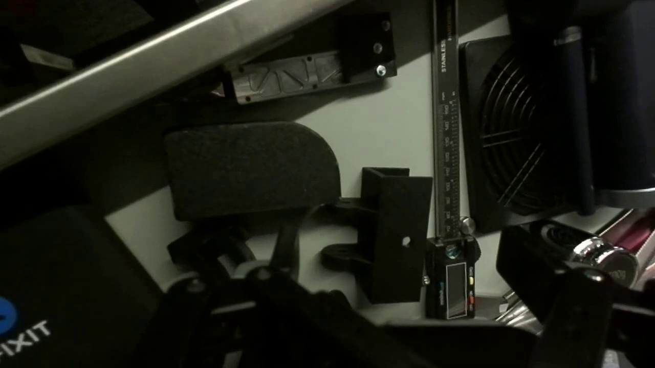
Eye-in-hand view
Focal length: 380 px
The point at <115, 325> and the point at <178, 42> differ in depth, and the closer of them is the point at <178, 42>.
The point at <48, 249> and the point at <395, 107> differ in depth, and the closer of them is the point at <48, 249>.
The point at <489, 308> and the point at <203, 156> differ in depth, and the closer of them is the point at <203, 156>.
